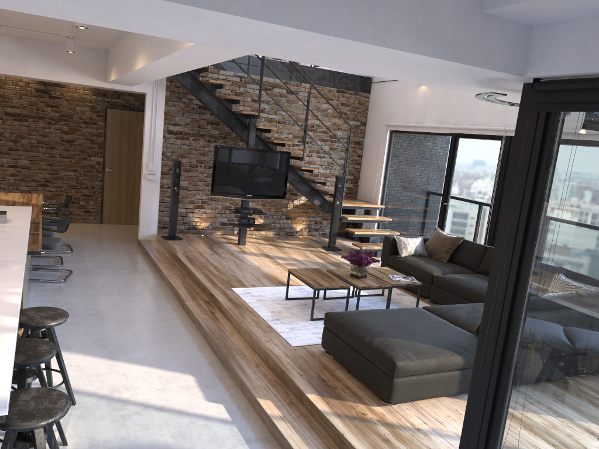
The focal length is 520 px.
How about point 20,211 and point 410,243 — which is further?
point 410,243

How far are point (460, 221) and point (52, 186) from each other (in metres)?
6.87

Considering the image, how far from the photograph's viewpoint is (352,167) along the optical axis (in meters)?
9.61

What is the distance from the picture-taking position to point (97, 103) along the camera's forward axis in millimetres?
9128

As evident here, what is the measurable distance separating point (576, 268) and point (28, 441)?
2.41m

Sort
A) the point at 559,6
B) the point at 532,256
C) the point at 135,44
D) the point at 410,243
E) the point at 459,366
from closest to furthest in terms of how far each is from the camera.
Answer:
the point at 559,6 < the point at 532,256 < the point at 459,366 < the point at 135,44 < the point at 410,243

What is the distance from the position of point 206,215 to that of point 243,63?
2.56 meters

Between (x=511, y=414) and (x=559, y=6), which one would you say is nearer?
(x=559, y=6)

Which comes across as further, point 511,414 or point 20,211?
point 20,211

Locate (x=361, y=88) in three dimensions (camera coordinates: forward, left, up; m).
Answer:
(9.35, -1.12, 2.60)

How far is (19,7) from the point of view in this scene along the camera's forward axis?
1.67 meters

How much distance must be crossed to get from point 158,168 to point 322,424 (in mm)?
5730

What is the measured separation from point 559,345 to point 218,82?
6284 mm

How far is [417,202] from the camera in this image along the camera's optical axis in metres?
8.33

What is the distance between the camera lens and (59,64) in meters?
7.22

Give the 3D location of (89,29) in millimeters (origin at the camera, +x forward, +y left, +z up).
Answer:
(5733, 2318, 2244)

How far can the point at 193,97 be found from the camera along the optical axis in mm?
8098

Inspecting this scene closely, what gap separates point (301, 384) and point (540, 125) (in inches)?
96.5

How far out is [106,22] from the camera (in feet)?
5.80

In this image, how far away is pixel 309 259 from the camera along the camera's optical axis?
7660mm

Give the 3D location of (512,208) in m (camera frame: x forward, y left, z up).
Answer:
(2.16, -0.88, 0.10)

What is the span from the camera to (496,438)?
2252 mm

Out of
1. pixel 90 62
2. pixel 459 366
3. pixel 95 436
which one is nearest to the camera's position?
pixel 95 436
